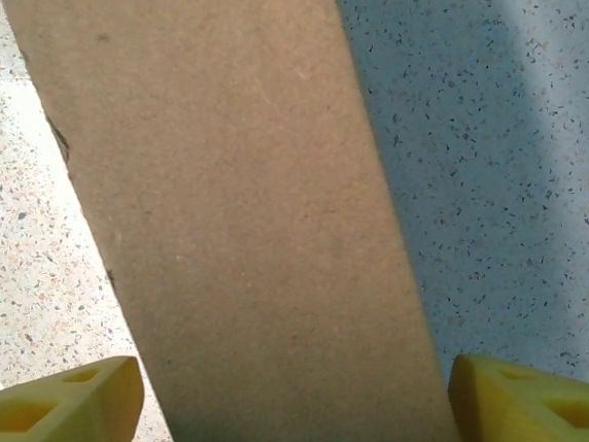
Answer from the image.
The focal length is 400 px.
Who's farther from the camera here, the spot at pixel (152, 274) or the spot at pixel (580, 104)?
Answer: The spot at pixel (580, 104).
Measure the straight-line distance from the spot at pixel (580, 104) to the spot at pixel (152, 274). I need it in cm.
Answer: Approximately 24.7 cm.
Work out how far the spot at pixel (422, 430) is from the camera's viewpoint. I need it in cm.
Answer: Approximately 7.7 cm.
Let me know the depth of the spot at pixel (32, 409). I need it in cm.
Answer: Approximately 7.0 cm.
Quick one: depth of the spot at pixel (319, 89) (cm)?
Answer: Approximately 6.8 cm.
